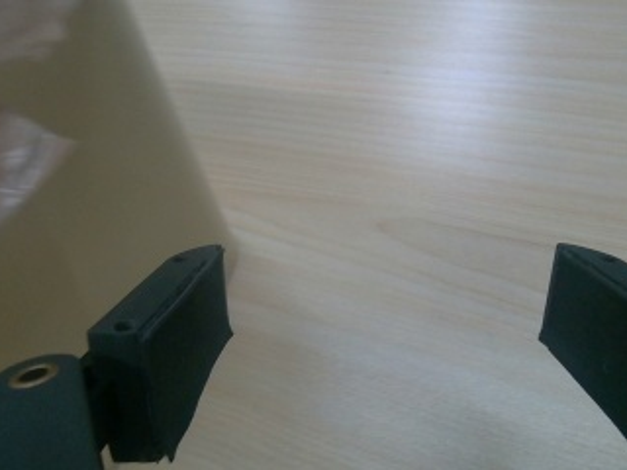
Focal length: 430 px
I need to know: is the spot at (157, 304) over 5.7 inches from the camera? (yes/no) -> No
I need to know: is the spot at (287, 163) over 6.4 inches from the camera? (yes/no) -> Yes
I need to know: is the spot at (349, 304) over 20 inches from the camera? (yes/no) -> No
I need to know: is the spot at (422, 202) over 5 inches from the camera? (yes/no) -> Yes
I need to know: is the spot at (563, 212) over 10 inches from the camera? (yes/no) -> No
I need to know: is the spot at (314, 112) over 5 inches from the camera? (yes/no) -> Yes
